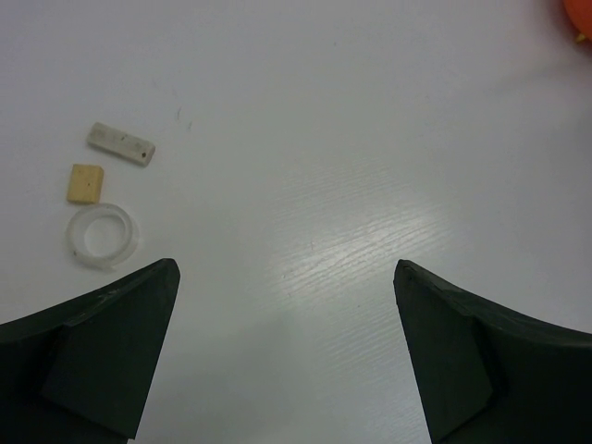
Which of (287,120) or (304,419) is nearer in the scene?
(304,419)

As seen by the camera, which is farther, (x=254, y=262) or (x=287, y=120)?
(x=287, y=120)

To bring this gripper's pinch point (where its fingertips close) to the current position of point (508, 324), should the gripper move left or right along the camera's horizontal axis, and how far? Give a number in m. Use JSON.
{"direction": "right", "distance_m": 0.053}

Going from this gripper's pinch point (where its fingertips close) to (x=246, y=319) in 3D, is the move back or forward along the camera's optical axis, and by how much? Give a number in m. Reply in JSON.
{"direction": "forward", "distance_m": 0.154}

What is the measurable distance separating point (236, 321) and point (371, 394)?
0.427 ft

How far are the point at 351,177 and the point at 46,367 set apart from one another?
304mm

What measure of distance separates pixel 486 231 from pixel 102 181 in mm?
362

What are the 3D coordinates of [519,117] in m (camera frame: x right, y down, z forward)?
(0.244, -0.122, 0.396)

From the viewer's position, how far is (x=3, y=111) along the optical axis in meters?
0.313

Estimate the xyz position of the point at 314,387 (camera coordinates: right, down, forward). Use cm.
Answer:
(1.3, 13.3, 29.9)

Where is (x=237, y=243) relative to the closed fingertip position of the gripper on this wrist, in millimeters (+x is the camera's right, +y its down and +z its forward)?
(-48, -2, 168)

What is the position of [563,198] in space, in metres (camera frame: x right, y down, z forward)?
(0.282, -0.030, 0.379)

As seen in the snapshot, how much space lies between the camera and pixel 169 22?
0.358 metres

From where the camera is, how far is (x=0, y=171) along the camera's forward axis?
0.301 meters

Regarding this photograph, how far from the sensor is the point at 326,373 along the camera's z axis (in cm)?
30.3

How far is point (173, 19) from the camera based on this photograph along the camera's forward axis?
35.9 centimetres

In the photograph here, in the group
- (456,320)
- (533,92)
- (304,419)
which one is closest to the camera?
(456,320)

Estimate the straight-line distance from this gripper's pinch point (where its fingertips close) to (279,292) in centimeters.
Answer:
16.9

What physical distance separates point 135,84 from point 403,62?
0.906ft

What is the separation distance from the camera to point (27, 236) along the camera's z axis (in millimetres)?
293

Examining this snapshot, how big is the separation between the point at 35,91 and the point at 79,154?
74 millimetres

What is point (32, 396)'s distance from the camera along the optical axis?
69 mm

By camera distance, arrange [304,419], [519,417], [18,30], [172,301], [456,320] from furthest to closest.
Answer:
[18,30] > [304,419] > [172,301] > [456,320] > [519,417]

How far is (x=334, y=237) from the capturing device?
1.089 feet

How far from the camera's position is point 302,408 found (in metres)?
0.294

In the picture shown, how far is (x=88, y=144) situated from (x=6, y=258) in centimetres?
11.3

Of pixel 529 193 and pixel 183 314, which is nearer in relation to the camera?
pixel 183 314
